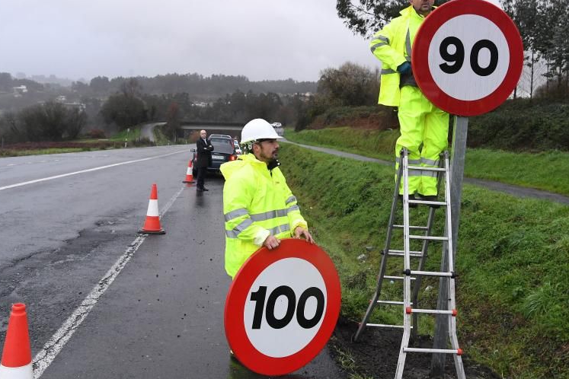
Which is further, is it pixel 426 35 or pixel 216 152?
pixel 216 152

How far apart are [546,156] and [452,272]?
16.4 meters

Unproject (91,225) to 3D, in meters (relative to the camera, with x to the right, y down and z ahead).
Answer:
(-3.61, 0.68, 10.67)

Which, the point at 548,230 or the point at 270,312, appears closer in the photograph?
the point at 270,312

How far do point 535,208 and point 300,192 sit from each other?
40.5ft

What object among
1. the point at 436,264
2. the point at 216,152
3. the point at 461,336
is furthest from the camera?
the point at 216,152

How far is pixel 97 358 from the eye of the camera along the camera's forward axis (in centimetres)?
458

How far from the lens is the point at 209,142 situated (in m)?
18.7

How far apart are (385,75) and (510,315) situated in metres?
2.53

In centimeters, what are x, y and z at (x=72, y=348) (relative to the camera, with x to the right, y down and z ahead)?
(-176, 132, 476)

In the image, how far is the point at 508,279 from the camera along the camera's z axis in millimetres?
5660

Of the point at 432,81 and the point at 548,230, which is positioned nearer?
the point at 432,81

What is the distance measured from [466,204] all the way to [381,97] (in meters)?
4.47

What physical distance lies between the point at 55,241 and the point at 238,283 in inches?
237

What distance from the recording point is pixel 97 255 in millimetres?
8272

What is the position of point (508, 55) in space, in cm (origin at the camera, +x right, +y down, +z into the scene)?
(157, -94, 390)

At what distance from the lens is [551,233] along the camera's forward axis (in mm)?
6094

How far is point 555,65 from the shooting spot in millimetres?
40173

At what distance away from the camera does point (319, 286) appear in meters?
4.35

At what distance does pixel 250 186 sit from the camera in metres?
4.27

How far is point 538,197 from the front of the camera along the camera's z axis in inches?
472

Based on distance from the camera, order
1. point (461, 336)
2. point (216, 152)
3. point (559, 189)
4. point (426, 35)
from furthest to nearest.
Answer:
1. point (216, 152)
2. point (559, 189)
3. point (461, 336)
4. point (426, 35)

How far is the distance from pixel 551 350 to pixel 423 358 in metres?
1.01
